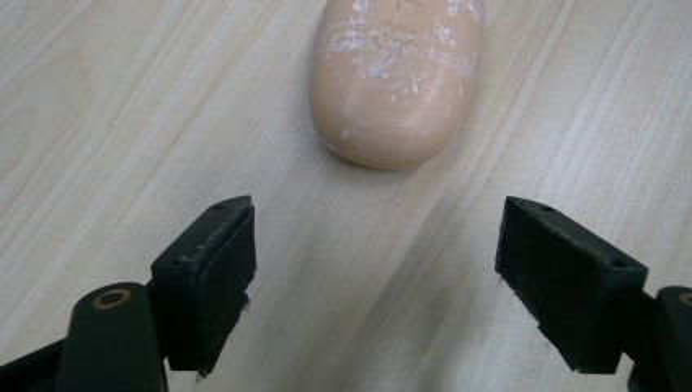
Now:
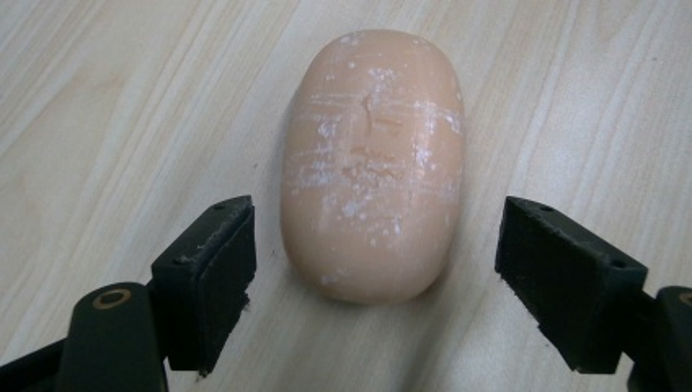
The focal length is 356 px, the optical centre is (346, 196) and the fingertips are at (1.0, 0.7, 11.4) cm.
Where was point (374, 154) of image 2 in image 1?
[400, 27]
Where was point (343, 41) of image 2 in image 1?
out of view
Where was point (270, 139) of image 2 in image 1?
[304, 34]
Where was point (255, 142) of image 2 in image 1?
[290, 37]
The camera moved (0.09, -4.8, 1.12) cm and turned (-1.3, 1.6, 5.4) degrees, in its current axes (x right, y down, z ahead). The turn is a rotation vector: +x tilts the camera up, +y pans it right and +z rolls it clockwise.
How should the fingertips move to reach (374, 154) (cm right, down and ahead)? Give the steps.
In image 1: (400, 27)
Lens distortion: small
Corrected for the turn = (400, 27) rotated by (1.3, -1.6, -5.4) degrees = (374, 14)
Shift in y = 14 − 154 = -140 px
Pixels from centre = 14 − 196 = -182 px
Depth = (focal length × move down − pixels from centre × move ahead) / shift = (356 × (-4.8) − (-182) × 1.12) / (-140) = (-1708.8 − (-203.84)) / (-140) = -1504.96 / (-140) = 10.7 cm
Right of the camera = (x − centre x) × depth / focal length = (374 − 346) × 10.7 / 356 = 0.8 cm
Down from the camera = (y − centre y) × depth / focal length = (154 − 196) × 10.7 / 356 = -1.3 cm
Offset = (right, down, depth) − fingertips = (0.8, -1.3, 10.7) − (1.0, 0.7, 11.4) = (-0.2, -2.0, -0.7) cm
Between the fingers? no
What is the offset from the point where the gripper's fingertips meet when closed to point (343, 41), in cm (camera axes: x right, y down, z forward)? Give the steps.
In image 1: out of view, so can't triangulate
Depth ≈ 11.9 cm
Right of the camera = (x − centre x) × depth / focal length = (343 − 346) × 11.9 / 356 = -0.1 cm
Down from the camera = (y − centre y) × depth / focal length = (41 − 196) × 11.9 / 356 = -5.2 cm
Offset = (right, down, depth) − fingertips = (-0.1, -5.2, 11.9) − (1.0, 0.7, 11.4) = (-1.1, -5.9, 0.5) cm
Between the fingers? no
